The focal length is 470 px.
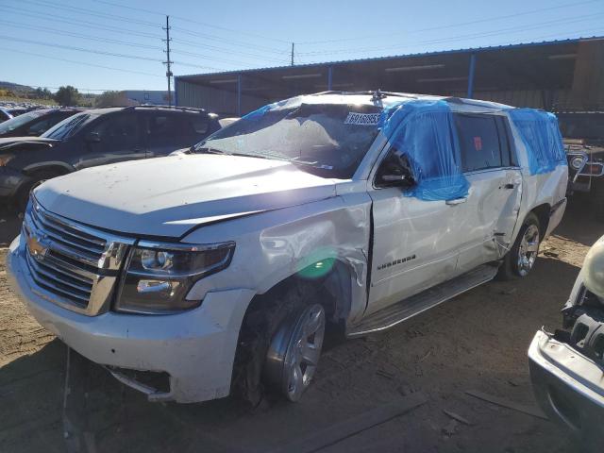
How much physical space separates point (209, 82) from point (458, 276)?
3074cm

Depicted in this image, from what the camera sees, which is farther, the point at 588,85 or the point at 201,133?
the point at 588,85

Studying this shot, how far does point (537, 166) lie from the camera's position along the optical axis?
5.20 meters

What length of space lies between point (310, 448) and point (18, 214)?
6583 mm

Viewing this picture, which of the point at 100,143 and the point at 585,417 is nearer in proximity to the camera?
the point at 585,417

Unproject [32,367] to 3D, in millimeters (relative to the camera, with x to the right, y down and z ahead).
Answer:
(-1772, 928, 3109)

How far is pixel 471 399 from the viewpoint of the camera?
3.12m

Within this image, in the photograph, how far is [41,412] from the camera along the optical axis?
2.67 m

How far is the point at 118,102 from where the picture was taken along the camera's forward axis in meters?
56.0

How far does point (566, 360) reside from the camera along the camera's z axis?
208 centimetres

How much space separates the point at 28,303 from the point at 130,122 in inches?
235

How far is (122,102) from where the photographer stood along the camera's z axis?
173 ft

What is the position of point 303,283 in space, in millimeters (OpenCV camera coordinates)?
(8, 338, 2795)

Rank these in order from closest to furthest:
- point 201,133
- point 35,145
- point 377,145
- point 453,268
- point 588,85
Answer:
point 377,145 → point 453,268 → point 35,145 → point 201,133 → point 588,85

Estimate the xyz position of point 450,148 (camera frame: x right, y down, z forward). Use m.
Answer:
(1.24, -0.65, 3.95)

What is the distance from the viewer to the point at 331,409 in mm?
2900

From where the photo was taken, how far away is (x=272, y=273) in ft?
7.99

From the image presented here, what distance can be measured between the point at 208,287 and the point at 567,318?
1831mm

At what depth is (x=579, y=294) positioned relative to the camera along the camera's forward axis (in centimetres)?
241

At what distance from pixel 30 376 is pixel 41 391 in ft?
0.72

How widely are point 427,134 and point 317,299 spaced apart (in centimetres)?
167

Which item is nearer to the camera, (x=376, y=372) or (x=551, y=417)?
(x=551, y=417)

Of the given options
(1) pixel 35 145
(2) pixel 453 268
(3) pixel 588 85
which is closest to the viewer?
(2) pixel 453 268
